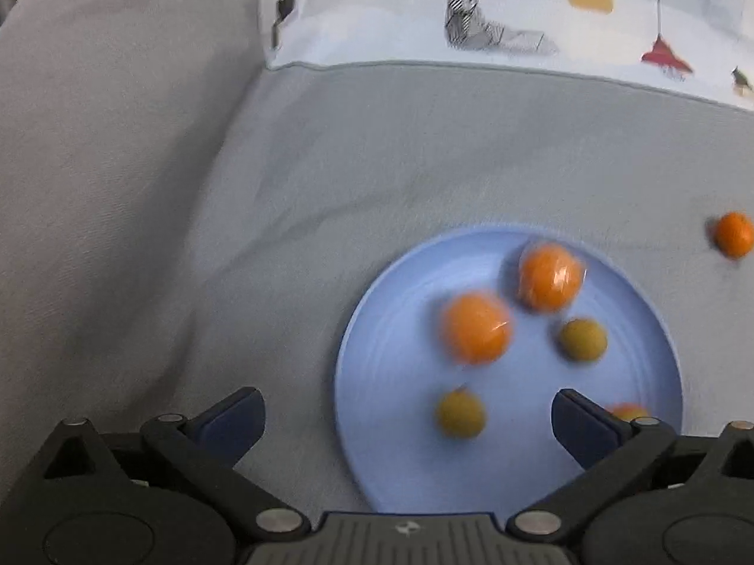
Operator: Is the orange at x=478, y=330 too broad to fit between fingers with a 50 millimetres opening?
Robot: No
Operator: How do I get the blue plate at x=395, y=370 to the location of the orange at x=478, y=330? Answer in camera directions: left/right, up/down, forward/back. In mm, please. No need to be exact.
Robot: Right by 44 millimetres, then up by 22 millimetres, then back by 1 millimetre
